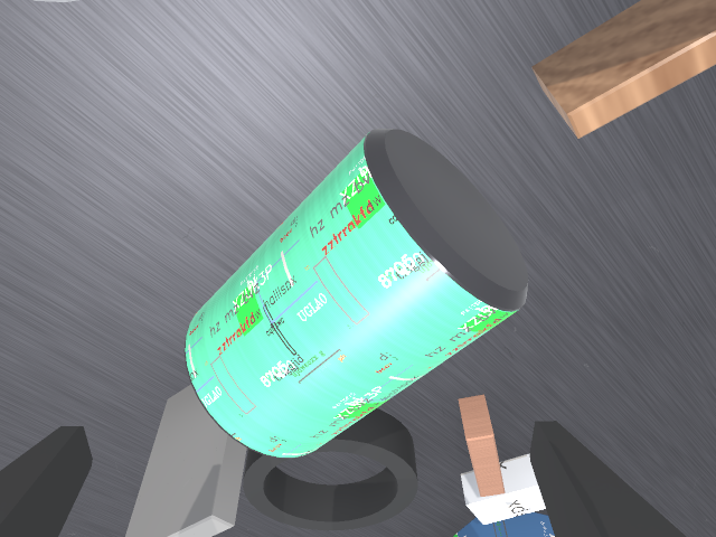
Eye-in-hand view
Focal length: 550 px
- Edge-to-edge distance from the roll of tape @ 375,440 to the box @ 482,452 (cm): 3.1 cm
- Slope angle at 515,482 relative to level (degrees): 90°
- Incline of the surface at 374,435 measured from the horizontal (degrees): 90°
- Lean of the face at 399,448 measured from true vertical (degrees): 0°
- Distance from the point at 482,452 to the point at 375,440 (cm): 5.6 cm
